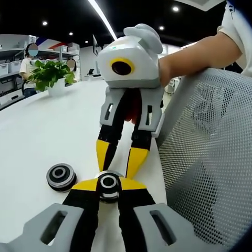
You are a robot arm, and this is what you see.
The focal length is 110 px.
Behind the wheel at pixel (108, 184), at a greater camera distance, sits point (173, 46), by 4.21 m.
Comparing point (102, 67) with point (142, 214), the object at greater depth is point (102, 67).
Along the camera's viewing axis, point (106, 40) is 4.27 m out.
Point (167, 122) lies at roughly 0.26 m from the camera.
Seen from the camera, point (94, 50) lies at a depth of 1.62 m.
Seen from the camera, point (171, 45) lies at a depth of 4.30 m.
